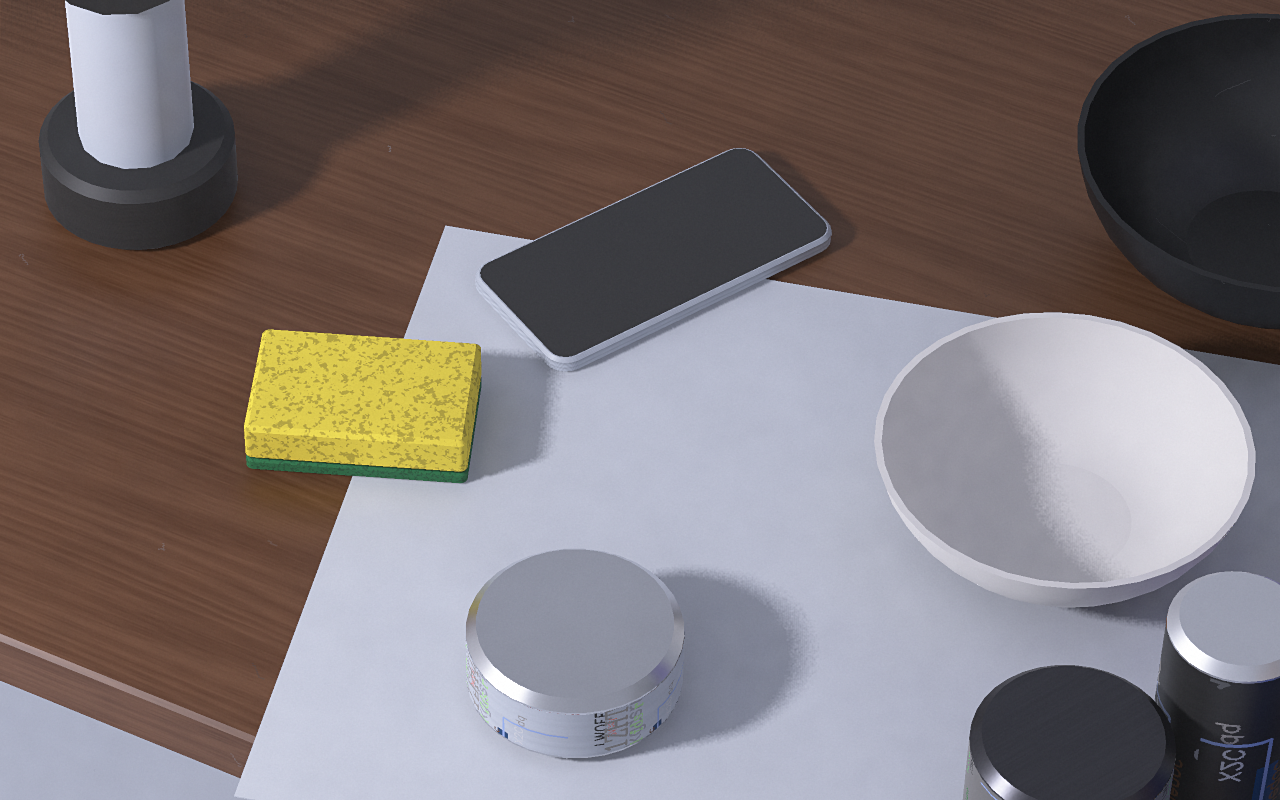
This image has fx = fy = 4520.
Prompt: Let me know the depth of the sponge at x=363, y=406. Report lengths in cm. Leave out the unit.
Response: 185

Prompt: Is the can at x=574, y=653 or point x=886, y=40 the nearer one?
Response: can at x=574, y=653

Prompt: I'd like the distance from the camera to the phone at x=652, y=259. Report lengths in cm. Leave out the unit.
Response: 193

Prompt: If I'm looking through this camera, how far away is the bowl at x=1064, y=457, in cm? Leave out the unit.
Response: 186

Prompt: Please estimate how far point x=601, y=703 lies from the phone at x=652, y=259. Report lengths in cm. Leave out the unit.
Response: 27

Prompt: Find the real distance, not the image one, between the can at x=574, y=653 and the sponge at x=363, y=406. Report lengths in cm. Leave out the unit.
Response: 17

Prompt: Depth to point x=1278, y=442, please. Report lengths in cm. Leave out the unit.
Response: 187

